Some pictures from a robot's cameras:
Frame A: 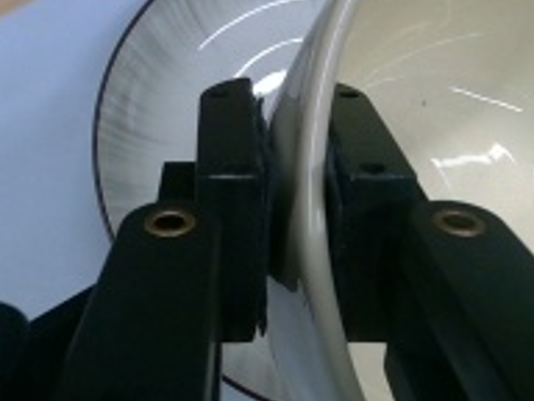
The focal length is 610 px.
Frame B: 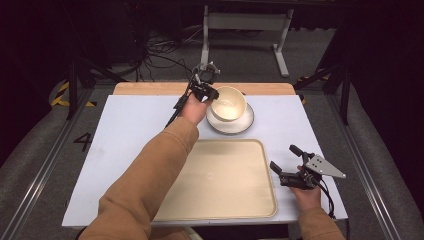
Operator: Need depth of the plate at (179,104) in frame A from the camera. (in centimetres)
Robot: 22.8
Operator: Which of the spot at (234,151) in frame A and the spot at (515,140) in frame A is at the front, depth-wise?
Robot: spot at (234,151) in frame A
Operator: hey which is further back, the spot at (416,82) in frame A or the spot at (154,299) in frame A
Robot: spot at (416,82) in frame A
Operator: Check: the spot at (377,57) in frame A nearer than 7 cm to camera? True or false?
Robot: False.
